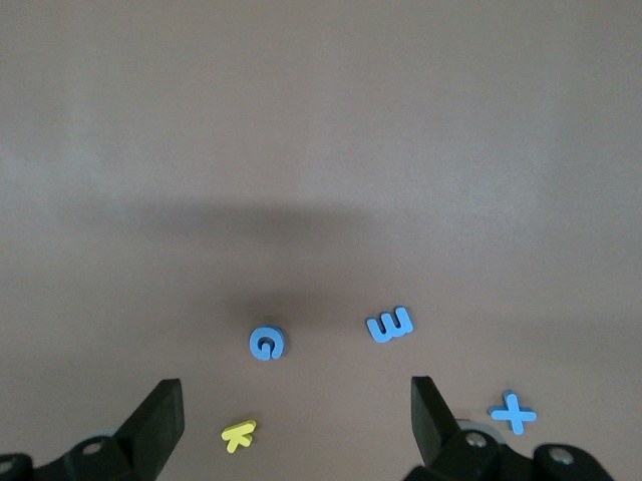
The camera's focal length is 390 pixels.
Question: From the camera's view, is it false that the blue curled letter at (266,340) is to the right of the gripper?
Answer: yes

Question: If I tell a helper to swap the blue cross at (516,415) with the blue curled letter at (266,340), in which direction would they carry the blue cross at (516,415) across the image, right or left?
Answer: left

